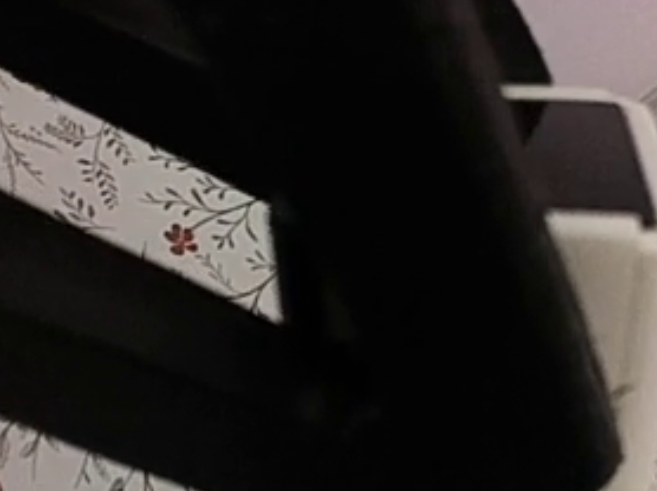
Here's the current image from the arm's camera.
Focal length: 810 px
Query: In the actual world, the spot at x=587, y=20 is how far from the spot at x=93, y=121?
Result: 453 millimeters
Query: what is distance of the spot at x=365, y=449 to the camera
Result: 43 millimeters
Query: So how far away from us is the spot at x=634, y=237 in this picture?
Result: 40 millimeters
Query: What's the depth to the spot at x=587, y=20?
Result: 658 millimeters
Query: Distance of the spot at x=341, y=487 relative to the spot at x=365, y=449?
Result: 4 millimeters
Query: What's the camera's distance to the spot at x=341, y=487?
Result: 45 millimeters
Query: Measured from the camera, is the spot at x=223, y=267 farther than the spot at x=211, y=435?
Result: Yep
